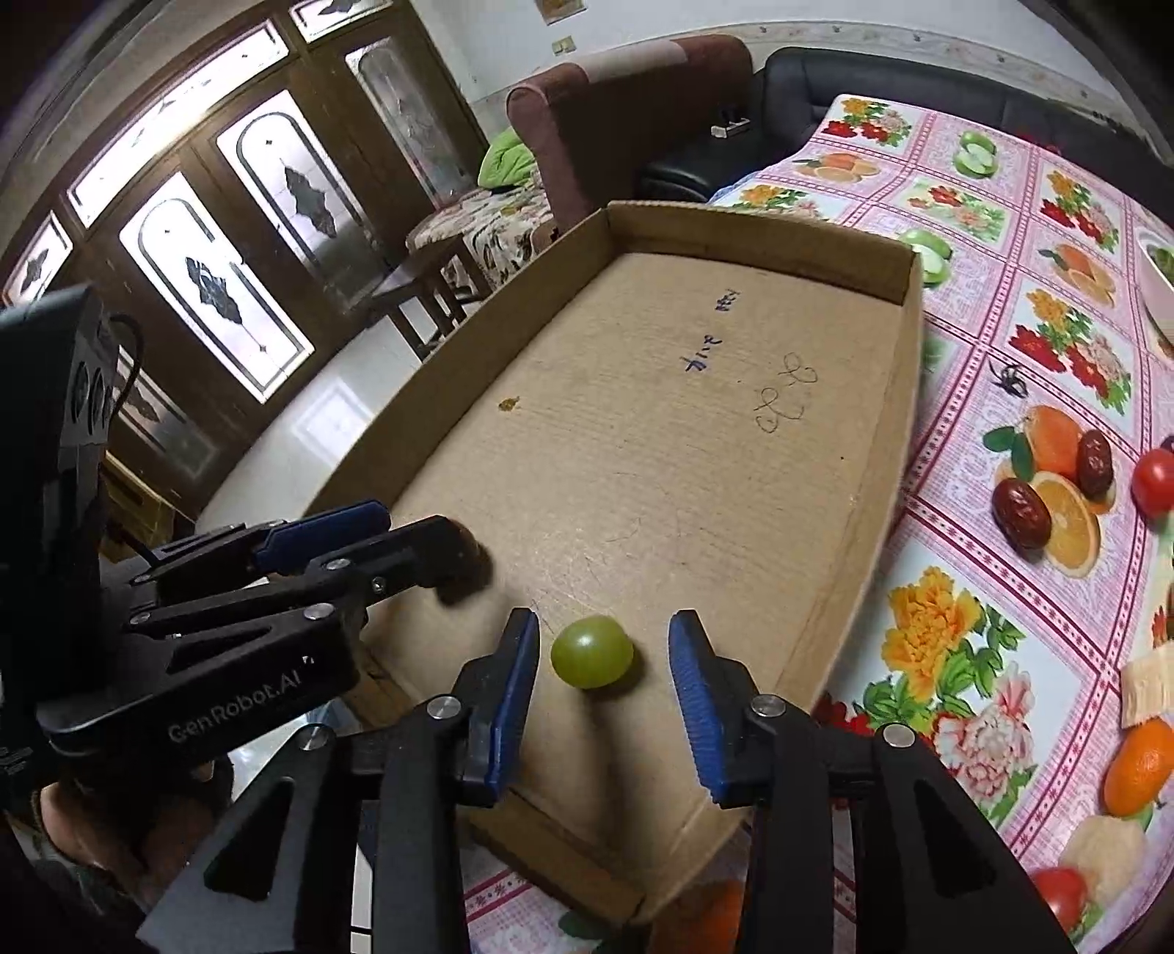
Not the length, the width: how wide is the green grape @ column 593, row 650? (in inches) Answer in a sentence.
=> The span of the green grape @ column 593, row 650 from edge to edge is 0.9 in.
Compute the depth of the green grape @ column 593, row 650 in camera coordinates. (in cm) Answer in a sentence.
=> The distance from the camera to the green grape @ column 593, row 650 is 12.4 cm.
